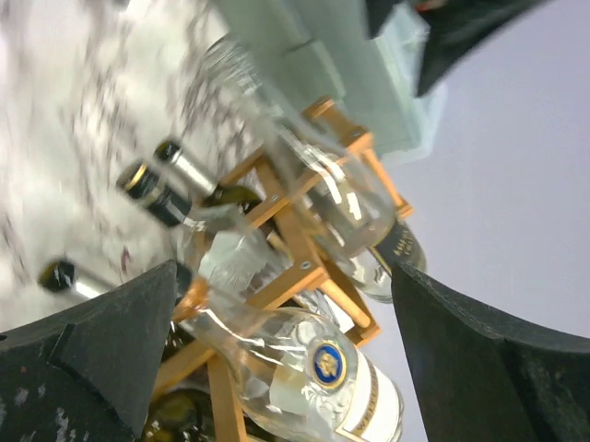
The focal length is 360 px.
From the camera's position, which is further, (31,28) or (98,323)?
(31,28)

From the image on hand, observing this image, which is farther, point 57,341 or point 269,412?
point 269,412

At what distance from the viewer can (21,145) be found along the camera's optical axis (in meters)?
0.335

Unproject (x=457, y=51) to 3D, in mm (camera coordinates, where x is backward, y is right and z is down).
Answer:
(-279, 125, -135)

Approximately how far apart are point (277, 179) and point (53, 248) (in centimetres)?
23.4

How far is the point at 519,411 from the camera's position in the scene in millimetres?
63

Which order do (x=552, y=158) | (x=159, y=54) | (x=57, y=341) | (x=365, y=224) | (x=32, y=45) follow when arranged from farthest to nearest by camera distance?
(x=552, y=158) > (x=159, y=54) > (x=32, y=45) > (x=365, y=224) > (x=57, y=341)

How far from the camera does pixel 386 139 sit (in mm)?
577

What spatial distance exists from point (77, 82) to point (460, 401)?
0.439m

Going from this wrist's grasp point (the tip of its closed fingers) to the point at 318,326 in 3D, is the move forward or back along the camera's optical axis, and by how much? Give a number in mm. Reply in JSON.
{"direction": "forward", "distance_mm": 106}

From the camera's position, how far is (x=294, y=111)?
27.1 centimetres

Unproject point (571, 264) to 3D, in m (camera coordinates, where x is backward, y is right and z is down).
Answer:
(-0.565, 0.432, 0.065)

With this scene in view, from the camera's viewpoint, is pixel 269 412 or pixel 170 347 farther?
pixel 170 347

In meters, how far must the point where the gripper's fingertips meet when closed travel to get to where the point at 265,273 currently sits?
0.172

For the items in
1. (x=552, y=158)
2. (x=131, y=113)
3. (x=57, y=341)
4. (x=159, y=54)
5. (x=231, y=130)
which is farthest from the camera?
(x=552, y=158)

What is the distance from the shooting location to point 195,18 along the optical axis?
492mm

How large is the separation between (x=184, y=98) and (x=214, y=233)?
262 millimetres

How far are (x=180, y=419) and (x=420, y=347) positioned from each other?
24.4 centimetres

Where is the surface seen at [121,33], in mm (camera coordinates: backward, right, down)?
(-411, -203, -219)

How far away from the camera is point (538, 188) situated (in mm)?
590

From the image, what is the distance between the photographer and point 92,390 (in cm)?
8.8

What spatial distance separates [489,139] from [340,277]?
1.405ft

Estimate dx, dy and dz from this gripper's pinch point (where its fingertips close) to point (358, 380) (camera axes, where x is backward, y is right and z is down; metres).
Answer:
(-0.109, 0.049, 0.094)

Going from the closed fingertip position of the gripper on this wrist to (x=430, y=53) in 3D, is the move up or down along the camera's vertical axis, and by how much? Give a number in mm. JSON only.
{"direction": "up", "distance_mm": 150}

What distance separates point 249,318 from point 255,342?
0.072 feet

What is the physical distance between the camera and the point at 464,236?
0.666 metres

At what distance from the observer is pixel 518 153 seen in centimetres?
60.8
